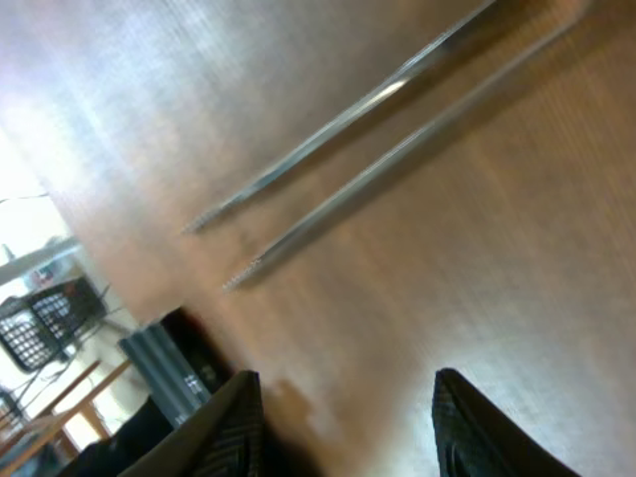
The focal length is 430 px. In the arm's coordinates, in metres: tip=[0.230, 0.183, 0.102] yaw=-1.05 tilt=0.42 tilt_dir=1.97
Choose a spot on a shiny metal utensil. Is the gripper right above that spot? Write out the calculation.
Shiny metal utensil: at (480, 92)
Going straight down, the gripper lands at: (454, 222)
Gap right in the picture ≈ 0.004 m
Gap up in the picture ≈ 0.055 m
Picture right, in the arm's axes = (cos(yaw), sin(yaw)) = (cos(-1.05), sin(-1.05)) = (0.498, -0.867)
Picture up, in the arm's axes = (-sin(yaw), cos(yaw)) = (0.867, 0.498)
Move = gap right × picture right + gap up × picture up = 0.004 × (0.498, -0.867) + 0.055 × (0.867, 0.498) = (0.050, 0.024) m
Goal = tip + move = (0.230, 0.183) + (0.050, 0.024) = (0.280, 0.207) m
Distance to move = √(0.050² + 0.024²) = 0.055 m
Lined up (within 0.02 m)? 0.055 ≥ 0.02, so no
